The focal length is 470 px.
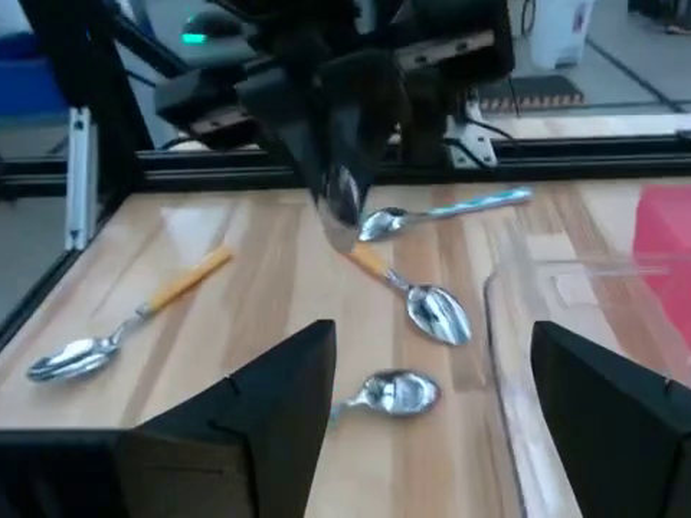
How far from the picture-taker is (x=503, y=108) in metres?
2.686

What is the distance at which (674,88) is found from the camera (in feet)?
9.190

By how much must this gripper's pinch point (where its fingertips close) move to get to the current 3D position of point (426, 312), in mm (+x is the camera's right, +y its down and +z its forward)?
(47, 26, 277)

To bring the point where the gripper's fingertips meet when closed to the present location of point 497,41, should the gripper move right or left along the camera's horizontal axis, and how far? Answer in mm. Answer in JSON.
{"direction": "right", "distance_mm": 50}

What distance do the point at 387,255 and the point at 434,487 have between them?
226mm

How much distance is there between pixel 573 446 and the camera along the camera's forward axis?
0.083m

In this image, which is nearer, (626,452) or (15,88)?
(626,452)

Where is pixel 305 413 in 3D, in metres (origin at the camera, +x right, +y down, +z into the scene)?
(-0.007, 0.027, 0.083)

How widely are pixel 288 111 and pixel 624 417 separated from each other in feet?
0.660

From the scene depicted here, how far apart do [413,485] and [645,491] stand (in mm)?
242

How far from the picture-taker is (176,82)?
256 mm

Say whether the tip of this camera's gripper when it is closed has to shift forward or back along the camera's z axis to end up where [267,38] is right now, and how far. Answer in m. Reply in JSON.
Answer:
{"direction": "forward", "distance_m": 0.126}

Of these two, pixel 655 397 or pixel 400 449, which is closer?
pixel 655 397

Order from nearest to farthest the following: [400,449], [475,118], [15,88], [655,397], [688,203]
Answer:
[655,397], [400,449], [688,203], [475,118], [15,88]

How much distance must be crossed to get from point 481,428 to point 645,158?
1.365 feet

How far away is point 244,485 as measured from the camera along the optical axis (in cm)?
6.0

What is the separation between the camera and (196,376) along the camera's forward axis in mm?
364

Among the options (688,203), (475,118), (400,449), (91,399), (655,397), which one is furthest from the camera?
(475,118)

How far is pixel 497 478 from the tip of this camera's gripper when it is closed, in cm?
21.8

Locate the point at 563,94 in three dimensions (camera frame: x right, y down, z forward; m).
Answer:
(1.374, -1.038, 2.819)

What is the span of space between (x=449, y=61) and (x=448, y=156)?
33.3 cm

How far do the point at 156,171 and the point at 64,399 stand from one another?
1.049ft

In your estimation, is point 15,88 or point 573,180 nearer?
point 573,180

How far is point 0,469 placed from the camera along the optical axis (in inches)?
1.49

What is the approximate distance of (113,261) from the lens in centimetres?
49.1

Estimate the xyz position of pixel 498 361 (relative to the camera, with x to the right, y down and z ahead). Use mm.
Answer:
(116, 78, 343)

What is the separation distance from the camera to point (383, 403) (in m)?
0.318
